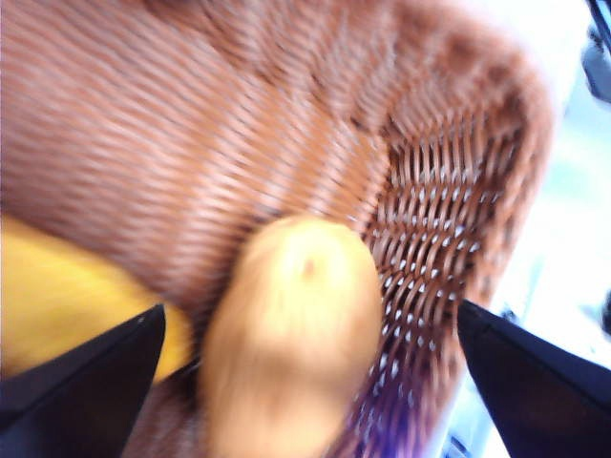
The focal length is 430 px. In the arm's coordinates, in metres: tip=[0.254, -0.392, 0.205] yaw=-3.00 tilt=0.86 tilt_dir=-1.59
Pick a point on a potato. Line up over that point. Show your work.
Potato: pixel (291, 329)
Where the gripper would land: (290, 355)
Gap right in the image ~ -0.001 m
Gap up in the image ~ 0.010 m
Image right, in the arm's axes = (cos(yaw), sin(yaw)) = (cos(-3.00), sin(-3.00)) = (-0.990, -0.141)
Image up, in the arm's axes = (-sin(yaw), cos(yaw)) = (0.141, -0.990)
Move = gap right * image right + gap up * image up = -0.001 * (-0.990, -0.141) + 0.010 * (0.141, -0.990) = (0.002, -0.010) m
Goal = tip + move = (0.254, -0.392) + (0.002, -0.010) = (0.256, -0.402) m
Length of the move = sqrt(0.002**2 + (-0.010)**2) = 0.010 m
Lined up to begin with (within 0.02 m)? 0.010 < 0.02, so yes
